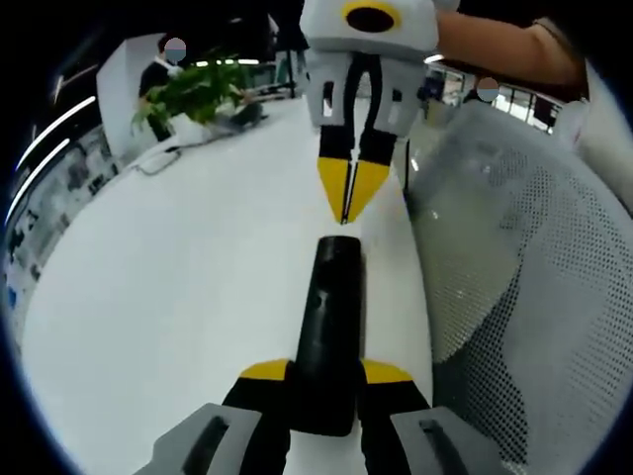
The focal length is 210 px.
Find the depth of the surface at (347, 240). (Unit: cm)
The surface at (347, 240) sits about 16.3 cm away.
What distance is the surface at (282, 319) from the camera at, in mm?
Looks like 149 mm.
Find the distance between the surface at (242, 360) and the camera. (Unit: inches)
Its depth is about 5.0 in.
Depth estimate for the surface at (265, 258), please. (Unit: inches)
Close to 7.5 in.
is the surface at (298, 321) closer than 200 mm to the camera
yes
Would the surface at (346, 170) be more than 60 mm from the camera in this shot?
yes
